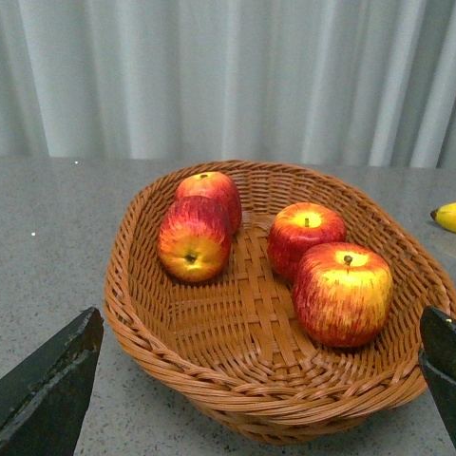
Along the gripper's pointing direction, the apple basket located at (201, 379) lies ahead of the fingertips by 4.9 cm.
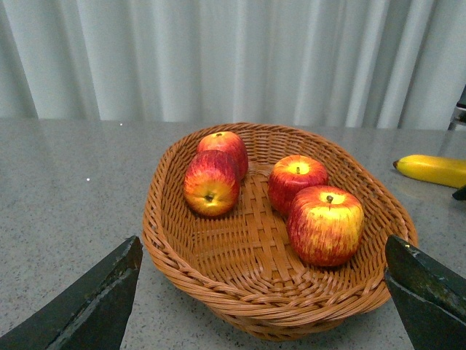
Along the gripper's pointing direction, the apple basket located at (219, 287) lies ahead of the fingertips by 5.0 cm.
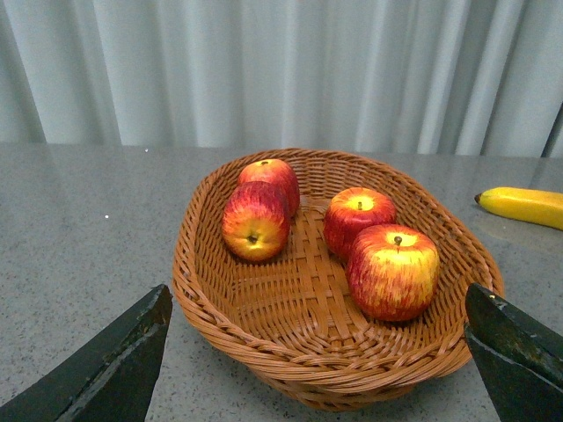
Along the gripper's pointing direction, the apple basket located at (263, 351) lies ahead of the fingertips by 4.9 cm.
